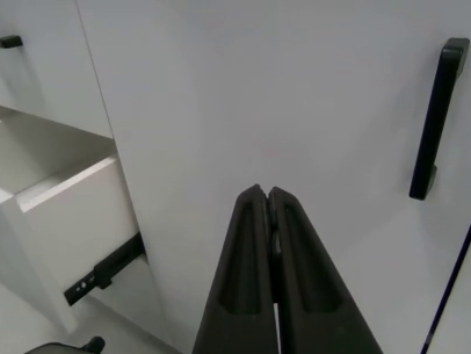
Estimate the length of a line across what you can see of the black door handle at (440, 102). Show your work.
Physical size ≈ 10.0 cm
Opposite edges: (415, 199), (458, 38)
Size in pixels = √((458 - 415)² + (199 - 38)²) = 167 px
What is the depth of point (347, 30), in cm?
24.5
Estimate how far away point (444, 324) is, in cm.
33.5
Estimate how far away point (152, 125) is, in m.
0.41
